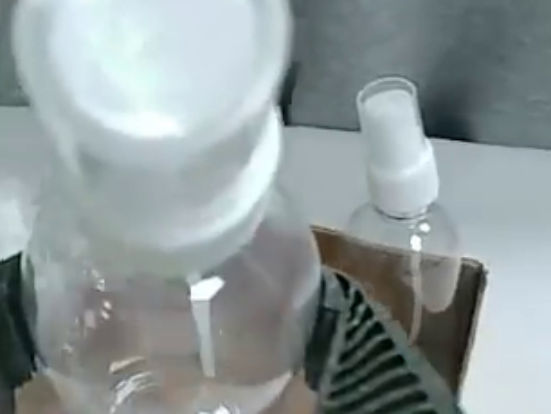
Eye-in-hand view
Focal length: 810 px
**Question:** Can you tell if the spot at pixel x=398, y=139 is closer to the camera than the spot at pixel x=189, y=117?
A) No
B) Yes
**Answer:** A

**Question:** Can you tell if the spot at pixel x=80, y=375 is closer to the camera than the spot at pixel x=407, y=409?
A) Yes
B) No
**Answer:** B

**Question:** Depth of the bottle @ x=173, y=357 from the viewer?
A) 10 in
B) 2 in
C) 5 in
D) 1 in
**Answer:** C

